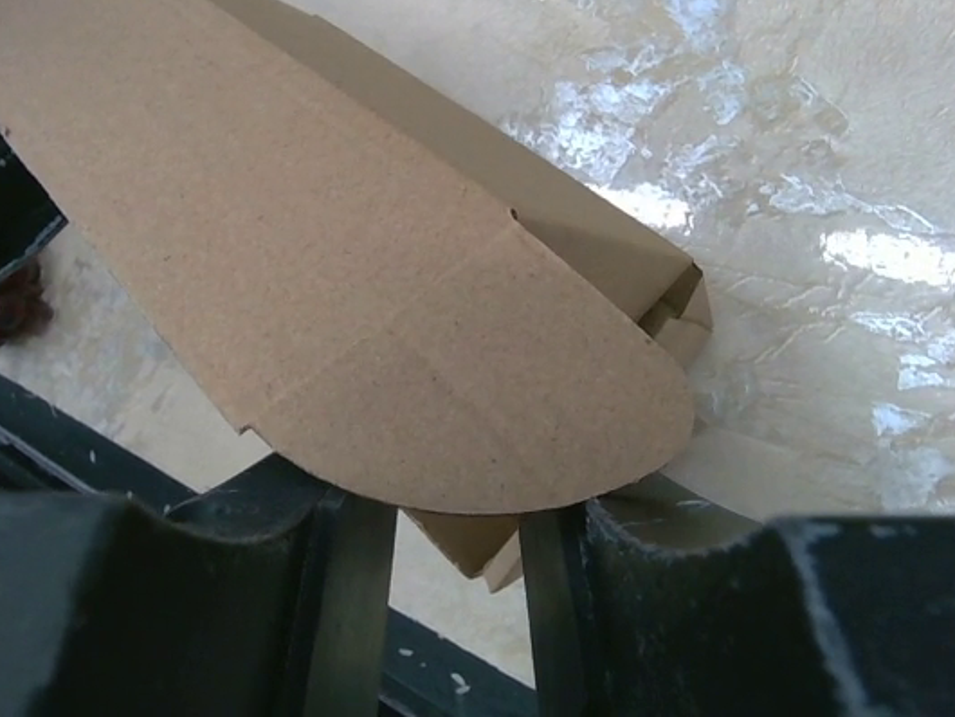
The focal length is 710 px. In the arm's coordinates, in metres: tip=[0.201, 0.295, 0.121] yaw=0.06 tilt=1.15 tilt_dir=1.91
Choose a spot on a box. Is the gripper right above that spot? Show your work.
Box: at (391, 292)
Going straight down, the gripper lands at: (452, 380)
Offset right in the picture ≈ 0.022 m (measured in the arm's xy plane; from this camera angle, the point appears left of the landing spot)
Offset up in the picture ≈ 0.008 m
Picture right, in the arm's axes = (cos(yaw), sin(yaw)) = (cos(0.06), sin(0.06)) = (0.998, 0.060)
Picture up, in the arm's axes = (-sin(yaw), cos(yaw)) = (-0.060, 0.998)
Move = offset right · picture right + offset up · picture up = 0.022 · (0.998, 0.060) + 0.008 · (-0.060, 0.998) = (0.021, 0.009) m
Target = tip + move = (0.201, 0.295) + (0.021, 0.009) = (0.222, 0.304) m
Distance to move = √(0.021² + 0.009²) = 0.023 m
Lined up (within 0.02 m)? 0.023 ≥ 0.02, so no
